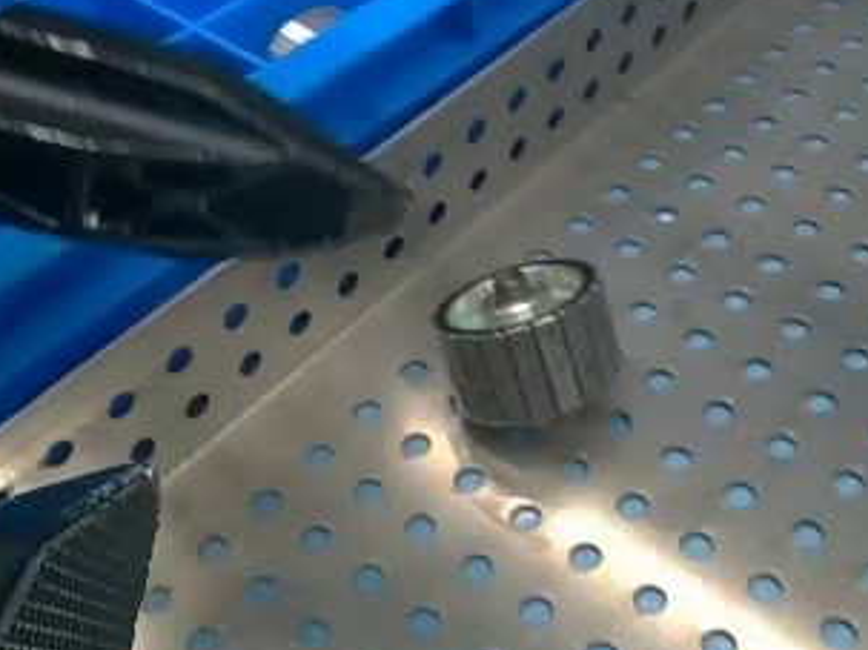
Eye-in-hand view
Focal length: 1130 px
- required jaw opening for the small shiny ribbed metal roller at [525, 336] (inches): 1.4
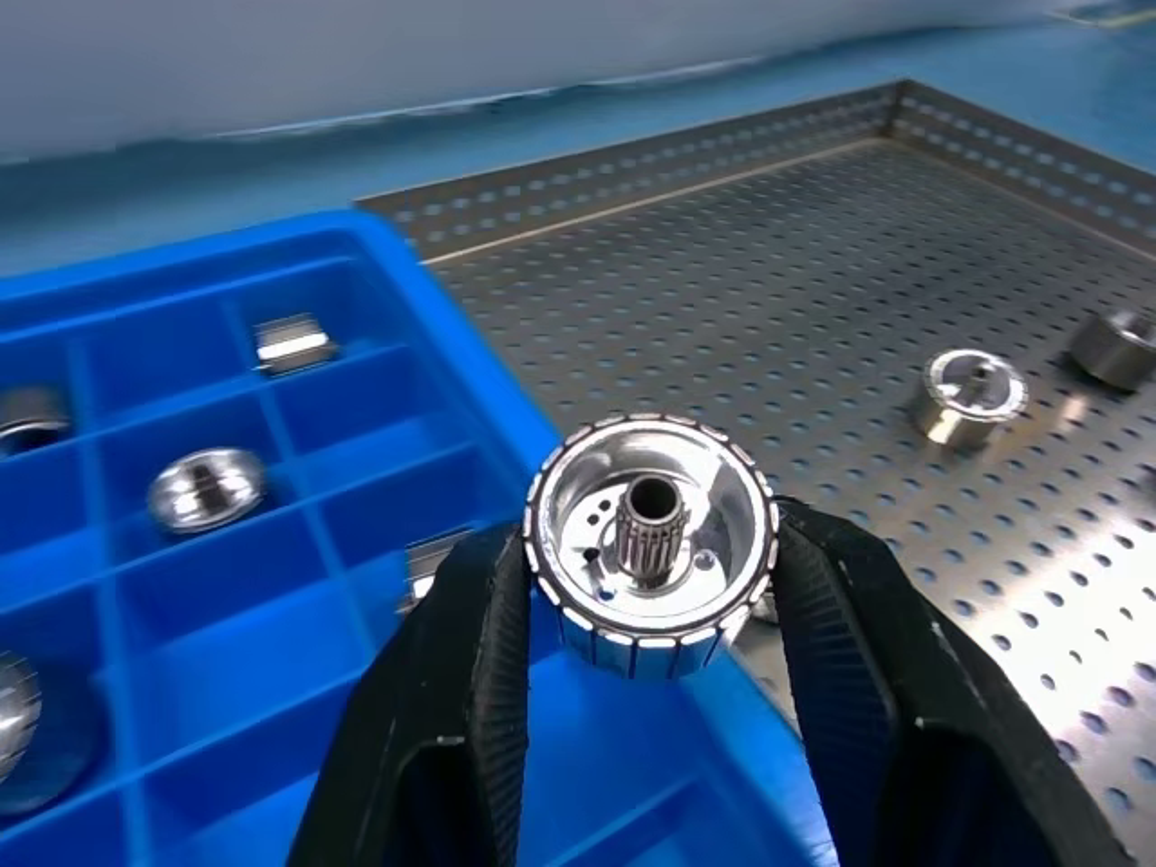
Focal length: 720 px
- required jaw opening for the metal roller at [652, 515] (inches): 1.4
